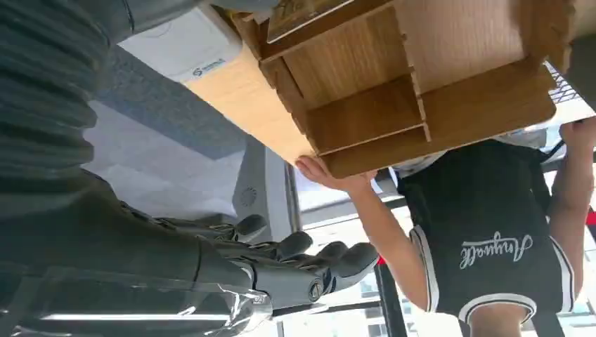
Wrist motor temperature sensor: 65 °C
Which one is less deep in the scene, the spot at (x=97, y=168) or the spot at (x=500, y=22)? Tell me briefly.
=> The spot at (x=500, y=22), it seems.
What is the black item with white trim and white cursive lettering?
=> A sleeveless jersey-style top
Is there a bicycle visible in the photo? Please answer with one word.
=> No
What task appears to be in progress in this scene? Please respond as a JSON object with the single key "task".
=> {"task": "handling a wooden compartment organizer"}
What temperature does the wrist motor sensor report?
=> 65 °C
